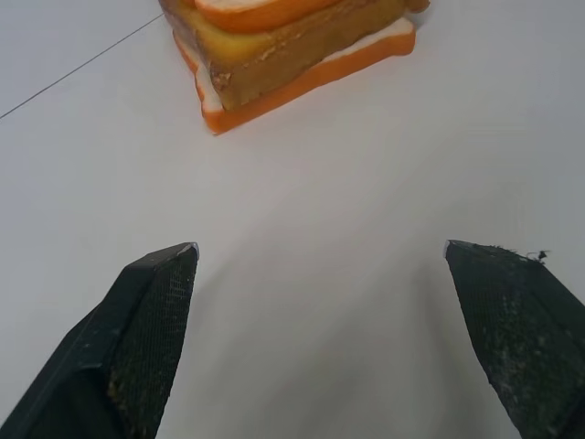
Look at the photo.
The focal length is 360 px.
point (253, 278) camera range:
132 mm
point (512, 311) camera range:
71 mm
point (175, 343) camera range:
85 mm
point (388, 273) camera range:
124 mm
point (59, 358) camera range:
59 mm
